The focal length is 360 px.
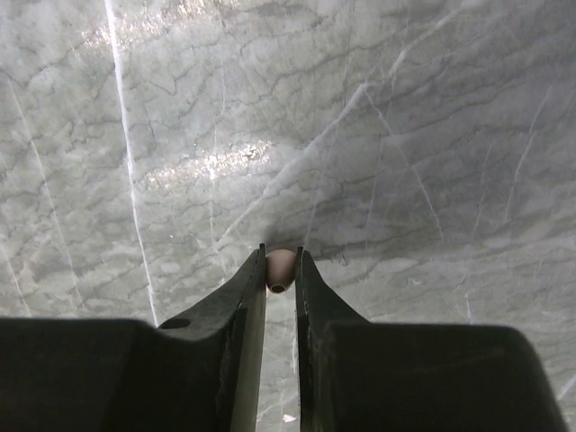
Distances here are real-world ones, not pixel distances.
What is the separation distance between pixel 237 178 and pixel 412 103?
68mm

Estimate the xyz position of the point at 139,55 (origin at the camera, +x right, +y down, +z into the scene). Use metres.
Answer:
(-0.052, -0.053, 0.117)

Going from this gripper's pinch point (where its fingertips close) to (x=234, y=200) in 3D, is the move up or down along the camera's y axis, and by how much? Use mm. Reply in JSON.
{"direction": "up", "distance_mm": 24}

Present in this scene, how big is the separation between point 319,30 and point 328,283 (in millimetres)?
103

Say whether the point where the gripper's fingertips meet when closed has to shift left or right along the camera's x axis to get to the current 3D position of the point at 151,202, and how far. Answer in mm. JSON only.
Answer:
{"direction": "left", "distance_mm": 55}

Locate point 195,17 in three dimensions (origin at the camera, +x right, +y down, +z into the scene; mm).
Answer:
(-31, -61, 109)

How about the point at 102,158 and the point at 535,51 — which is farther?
the point at 102,158

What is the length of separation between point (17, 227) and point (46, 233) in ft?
0.05

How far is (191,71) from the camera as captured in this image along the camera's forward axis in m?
0.12

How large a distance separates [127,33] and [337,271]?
0.390 feet

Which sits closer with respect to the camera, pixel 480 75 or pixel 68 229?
pixel 480 75

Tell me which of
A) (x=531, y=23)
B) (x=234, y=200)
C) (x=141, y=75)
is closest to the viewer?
(x=531, y=23)

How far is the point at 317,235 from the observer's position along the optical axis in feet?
0.48

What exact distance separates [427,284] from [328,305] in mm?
84

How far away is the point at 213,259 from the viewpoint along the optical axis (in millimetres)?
161

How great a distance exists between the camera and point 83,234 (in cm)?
16.3

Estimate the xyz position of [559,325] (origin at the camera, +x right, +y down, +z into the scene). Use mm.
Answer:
(119, 50, 158)

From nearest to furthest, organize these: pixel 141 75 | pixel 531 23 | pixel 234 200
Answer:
1. pixel 531 23
2. pixel 141 75
3. pixel 234 200

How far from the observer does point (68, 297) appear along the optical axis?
0.620ft

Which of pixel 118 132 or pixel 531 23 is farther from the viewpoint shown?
pixel 118 132

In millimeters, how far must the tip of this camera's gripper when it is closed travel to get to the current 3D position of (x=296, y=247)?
8

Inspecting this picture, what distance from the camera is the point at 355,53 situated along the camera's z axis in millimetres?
109

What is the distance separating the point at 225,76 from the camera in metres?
0.12

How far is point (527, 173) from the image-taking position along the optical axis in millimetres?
122

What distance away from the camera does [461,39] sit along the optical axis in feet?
0.34

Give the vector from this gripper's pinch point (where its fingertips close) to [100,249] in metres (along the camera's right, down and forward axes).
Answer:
(-0.087, -0.001, 0.018)

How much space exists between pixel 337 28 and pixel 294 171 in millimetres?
50
